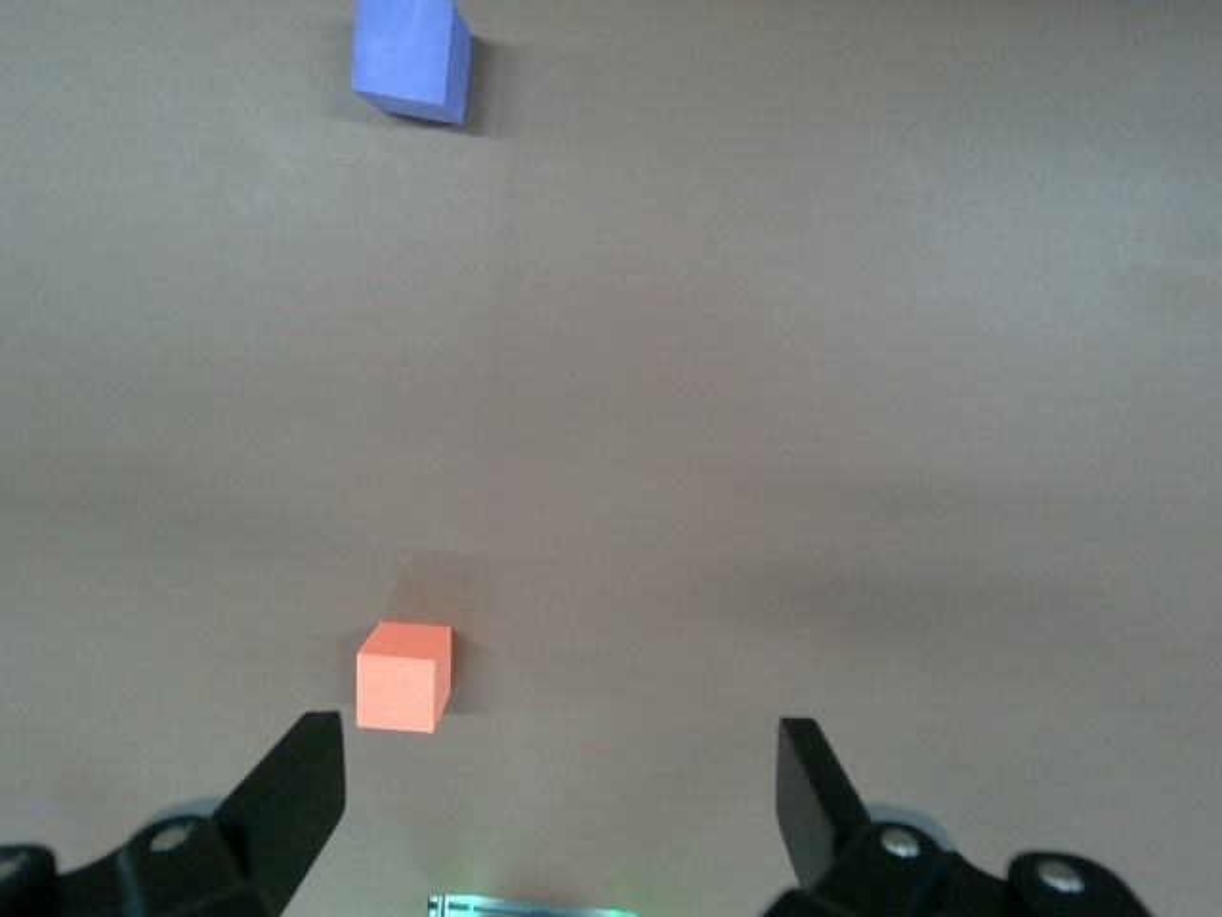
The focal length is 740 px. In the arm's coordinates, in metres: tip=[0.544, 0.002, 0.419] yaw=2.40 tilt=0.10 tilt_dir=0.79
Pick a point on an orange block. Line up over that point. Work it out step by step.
Orange block: at (403, 677)
Where the gripper would land: (598, 424)
Offset right in the picture ≈ -0.151 m
Offset up in the picture ≈ -0.183 m
Picture right, in the arm's axes = (cos(yaw), sin(yaw)) = (cos(2.40), sin(2.40)) = (-0.737, 0.675)
Picture up, in the arm's axes = (-sin(yaw), cos(yaw)) = (-0.675, -0.737)
Move = offset right × picture right + offset up × picture up = -0.151 × (-0.737, 0.675) + (-0.183) × (-0.675, -0.737) = (0.235, 0.033) m
Target = tip + move = (0.544, 0.002) + (0.235, 0.033) = (0.779, 0.035) m
Distance to move = √(0.235² + 0.033²) = 0.237 m
Lined up before the move (within 0.02 m)? 0.237 ≥ 0.02, so no
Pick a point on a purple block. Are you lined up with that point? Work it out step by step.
Purple block: at (411, 58)
Where the gripper would land: (598, 424)
Offset right in the picture ≈ -0.112 m
Offset up in the picture ≈ 0.245 m
Picture right, in the arm's axes = (cos(yaw), sin(yaw)) = (cos(2.40), sin(2.40)) = (-0.737, 0.675)
Picture up, in the arm's axes = (-sin(yaw), cos(yaw)) = (-0.675, -0.737)
Move = offset right × picture right + offset up × picture up = -0.112 × (-0.737, 0.675) + 0.245 × (-0.675, -0.737) = (-0.083, -0.256) m
Target = tip + move = (0.544, 0.002) + (-0.083, -0.256) = (0.461, -0.254) m
Distance to move = √((-0.083)² + (-0.256)²) = 0.269 m
Lined up (within 0.02 m)? 0.269 ≥ 0.02, so no
